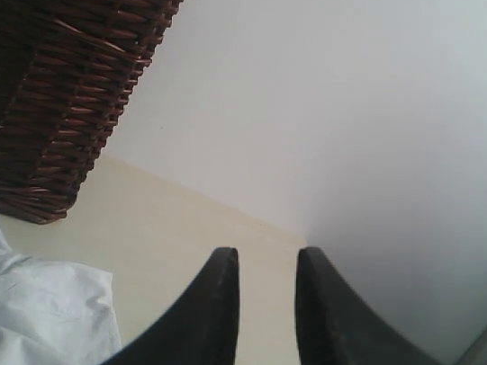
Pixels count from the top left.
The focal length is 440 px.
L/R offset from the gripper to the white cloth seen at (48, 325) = Left by 17 centimeters
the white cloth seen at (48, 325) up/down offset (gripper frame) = Down by 18 centimeters
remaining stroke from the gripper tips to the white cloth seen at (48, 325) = 19 centimeters
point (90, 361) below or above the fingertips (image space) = Below
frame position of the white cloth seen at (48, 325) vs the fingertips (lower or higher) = Lower
